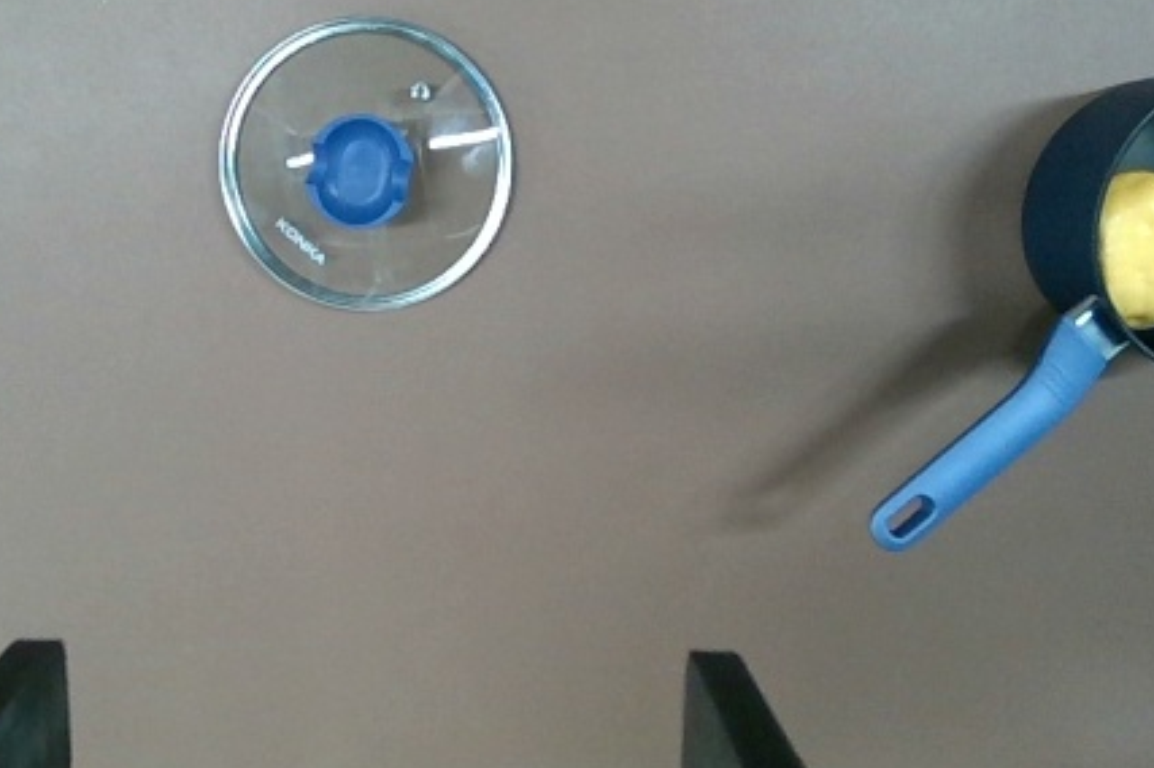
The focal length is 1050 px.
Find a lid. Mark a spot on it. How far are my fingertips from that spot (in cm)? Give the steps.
Where the fingertips would meet: at (377, 710), depth ≈ 16.4 cm
Lid: at (368, 166), depth ≈ 57.2 cm
Ahead = object depth - fingertip depth = 57.2 - 16.4 = 40.8 cm
Right of the fingertips ≈ -3.0 cm
Down from the fingertips ≈ -14.3 cm
Distance = √(ahead² + right² + down²) = √(40.8² + (-3.0)² + (-14.3)²) = 43.3 cm
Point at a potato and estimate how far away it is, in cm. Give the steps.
Pixel: (1144, 247)
Edge pixels: (1145, 171), (1145, 328)
Size in pixels = 328 - 171 = 157 px
True size ≈ 9.1 cm
Depth = focal length × true size / size in pixels = 1050 × 9.1 / 157 = 60.9 cm
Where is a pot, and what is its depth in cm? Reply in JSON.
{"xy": [1071, 206], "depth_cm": 57.3}
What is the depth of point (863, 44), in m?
0.613
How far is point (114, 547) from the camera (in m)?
0.667
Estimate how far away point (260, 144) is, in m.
0.622
